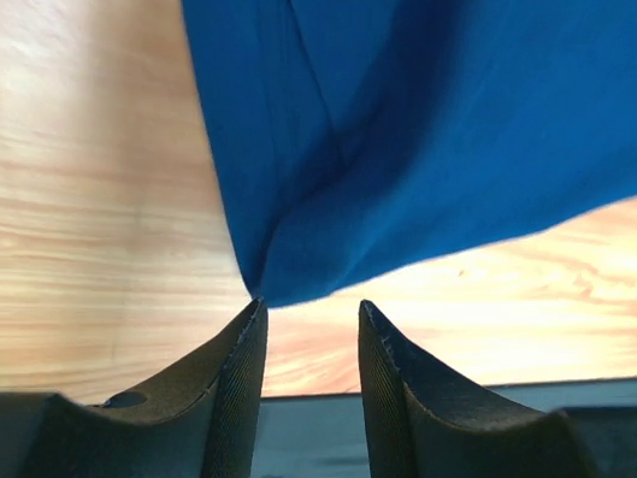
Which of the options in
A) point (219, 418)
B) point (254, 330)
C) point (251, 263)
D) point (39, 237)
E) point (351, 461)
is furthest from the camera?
point (351, 461)

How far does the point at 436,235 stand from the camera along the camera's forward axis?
0.605 ft

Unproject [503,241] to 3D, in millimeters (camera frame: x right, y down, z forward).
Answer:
(79, 1, 201)

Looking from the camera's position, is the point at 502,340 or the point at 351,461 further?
the point at 351,461

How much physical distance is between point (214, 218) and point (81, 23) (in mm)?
66

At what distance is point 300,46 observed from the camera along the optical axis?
129 millimetres

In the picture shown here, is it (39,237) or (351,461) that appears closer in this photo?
(39,237)

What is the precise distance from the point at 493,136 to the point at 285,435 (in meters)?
0.174

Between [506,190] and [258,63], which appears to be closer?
[258,63]

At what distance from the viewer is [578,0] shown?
0.142 meters

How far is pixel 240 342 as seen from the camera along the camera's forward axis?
0.103 meters

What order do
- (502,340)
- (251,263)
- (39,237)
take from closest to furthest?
(39,237)
(251,263)
(502,340)

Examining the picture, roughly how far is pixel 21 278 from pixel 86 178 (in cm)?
4.3

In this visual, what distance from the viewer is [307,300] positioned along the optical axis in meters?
0.179

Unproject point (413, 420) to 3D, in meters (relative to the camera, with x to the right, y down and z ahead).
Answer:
(0.013, 0.025, 0.065)

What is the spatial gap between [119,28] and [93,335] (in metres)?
0.107

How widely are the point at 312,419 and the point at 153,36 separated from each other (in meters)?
0.190

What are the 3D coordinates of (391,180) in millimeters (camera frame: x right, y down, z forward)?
(24, -19, 155)

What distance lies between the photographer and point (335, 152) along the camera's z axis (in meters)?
0.152

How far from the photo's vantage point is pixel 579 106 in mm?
167

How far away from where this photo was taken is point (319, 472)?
0.885 feet

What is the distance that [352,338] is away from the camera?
0.692 feet

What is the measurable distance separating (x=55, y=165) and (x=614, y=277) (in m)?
0.256
